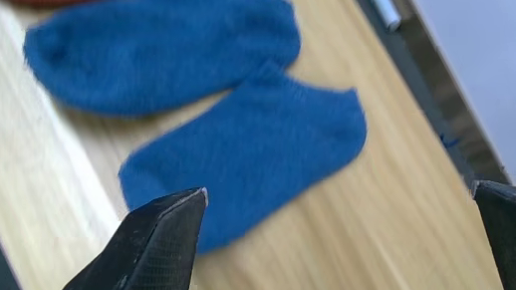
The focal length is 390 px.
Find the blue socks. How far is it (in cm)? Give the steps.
Location: (208, 88)
Endpoints: (40, 81), (292, 8)
Span in the image = sqrt((292 - 40)^2 + (81 - 8)^2) = 262 px
Real span ≈ 17.9 cm
Distance = focal length * real span / span in the image = 390 * 17.9 / 262 = 26.6 cm
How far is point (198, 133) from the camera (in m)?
0.23
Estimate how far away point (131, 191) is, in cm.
20.5
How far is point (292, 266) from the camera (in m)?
0.24
